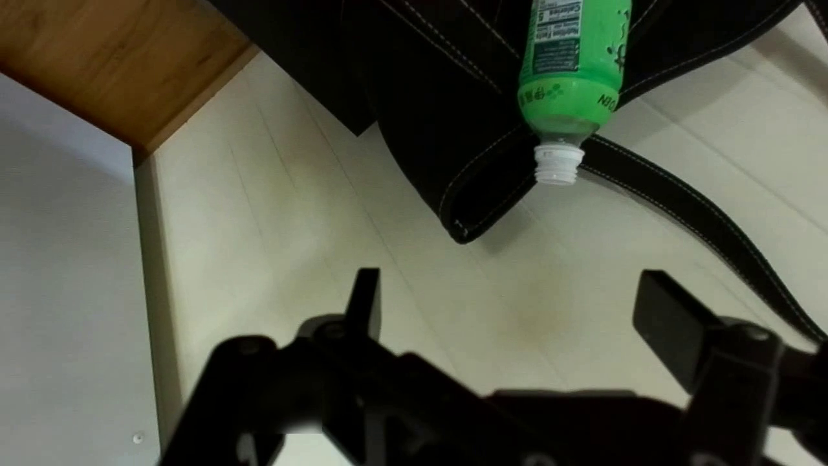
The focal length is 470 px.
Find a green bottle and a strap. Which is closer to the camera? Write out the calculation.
Green bottle: pixel (576, 45), depth: about 28.9 cm
Strap: pixel (680, 200), depth: about 43.6 cm
Depths: 28.9 < 43.6
Answer: green bottle
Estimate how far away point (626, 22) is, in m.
0.299
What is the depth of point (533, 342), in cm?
46.7
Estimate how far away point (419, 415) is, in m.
0.082
